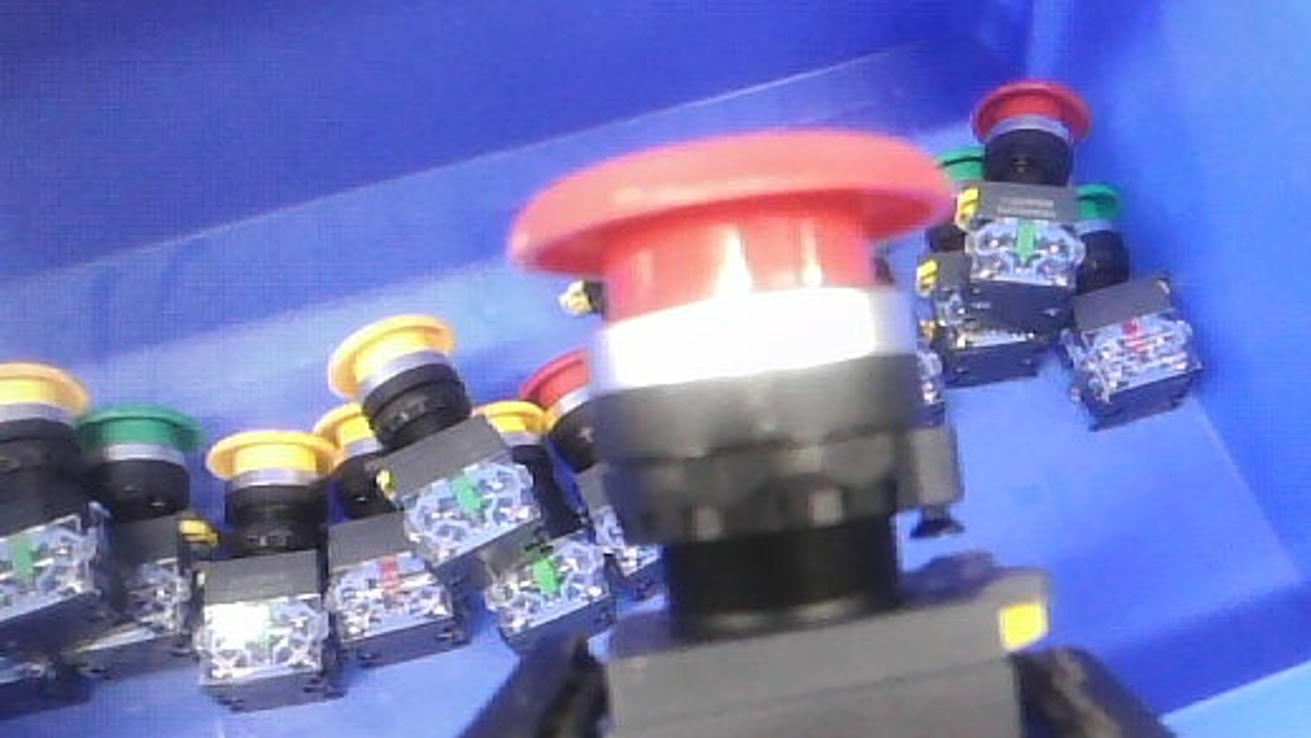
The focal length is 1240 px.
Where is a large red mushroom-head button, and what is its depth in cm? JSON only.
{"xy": [761, 211], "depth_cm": 10.6}
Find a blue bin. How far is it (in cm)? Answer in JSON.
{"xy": [284, 112], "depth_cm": 41.7}
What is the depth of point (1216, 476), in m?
0.417
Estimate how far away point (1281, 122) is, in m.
0.342
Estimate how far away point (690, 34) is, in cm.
45.0
